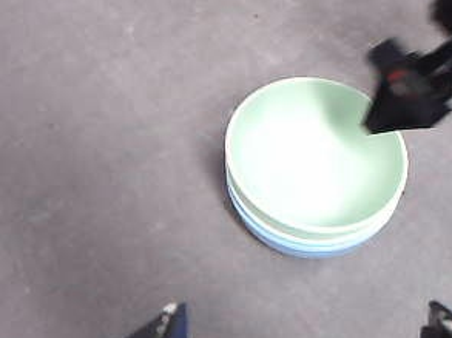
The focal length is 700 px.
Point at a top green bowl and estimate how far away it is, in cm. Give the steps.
Location: (303, 158)
Opposite edges: (257, 91), (370, 221)
Size in the image = sqrt((370 - 257)^2 + (221 - 91)^2) = 172 px
Physical size: about 13.3 cm
Depth = focal length * physical size / size in the image = 700 * 13.3 / 172 = 54.1 cm
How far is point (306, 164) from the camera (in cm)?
57.8
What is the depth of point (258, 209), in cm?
51.3
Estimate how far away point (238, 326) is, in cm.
52.8
